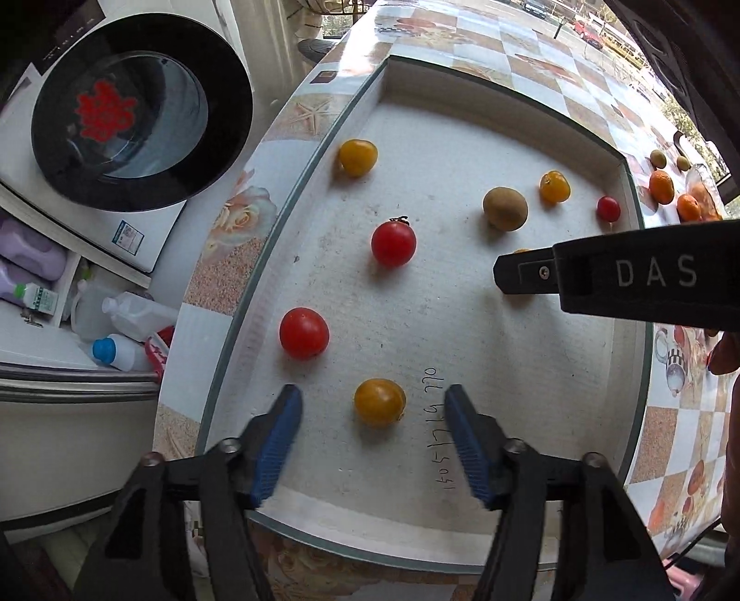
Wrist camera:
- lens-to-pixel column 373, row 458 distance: 12 cm
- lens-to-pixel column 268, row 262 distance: 12 cm
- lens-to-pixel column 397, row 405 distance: 11 cm
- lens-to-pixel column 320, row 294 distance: 14 cm
